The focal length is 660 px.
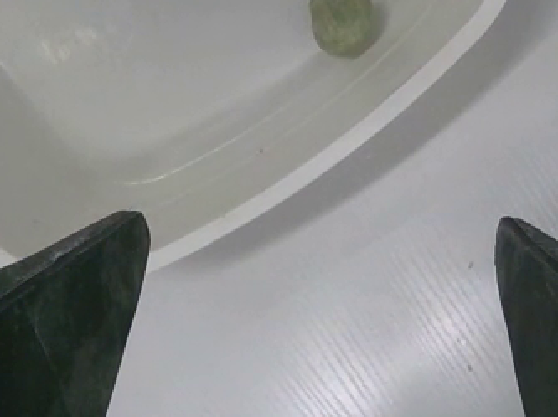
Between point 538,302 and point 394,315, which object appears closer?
point 538,302

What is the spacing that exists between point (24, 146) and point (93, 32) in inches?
2.78

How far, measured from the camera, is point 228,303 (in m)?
0.369

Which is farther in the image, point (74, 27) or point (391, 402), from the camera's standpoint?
point (391, 402)

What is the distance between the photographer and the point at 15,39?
34.9 centimetres

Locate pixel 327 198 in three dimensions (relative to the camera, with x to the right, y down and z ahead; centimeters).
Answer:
(2.7, -0.6, 35.3)

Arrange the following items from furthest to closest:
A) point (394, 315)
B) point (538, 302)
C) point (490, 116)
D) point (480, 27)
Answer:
point (394, 315) > point (490, 116) > point (480, 27) > point (538, 302)

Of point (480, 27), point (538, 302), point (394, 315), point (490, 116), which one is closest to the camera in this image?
point (538, 302)

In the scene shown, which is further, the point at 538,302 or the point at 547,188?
the point at 547,188

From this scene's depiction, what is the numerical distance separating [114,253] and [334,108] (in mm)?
215

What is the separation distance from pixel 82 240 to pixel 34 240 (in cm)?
19.1

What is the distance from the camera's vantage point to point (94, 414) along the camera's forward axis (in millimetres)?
135

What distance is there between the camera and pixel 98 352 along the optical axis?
135 mm

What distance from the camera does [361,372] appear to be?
0.371 m

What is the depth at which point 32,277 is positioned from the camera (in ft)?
0.367

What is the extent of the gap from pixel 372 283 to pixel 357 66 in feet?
0.388

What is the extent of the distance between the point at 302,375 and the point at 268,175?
138mm

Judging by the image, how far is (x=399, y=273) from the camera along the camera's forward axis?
359 millimetres

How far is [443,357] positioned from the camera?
36.6cm

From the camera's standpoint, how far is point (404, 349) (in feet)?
1.204

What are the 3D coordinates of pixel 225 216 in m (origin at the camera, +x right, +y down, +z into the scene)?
(-0.022, 0.003, 0.279)

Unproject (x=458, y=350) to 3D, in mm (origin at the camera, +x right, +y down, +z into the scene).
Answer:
(100, 79, 365)

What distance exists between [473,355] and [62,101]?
262 mm
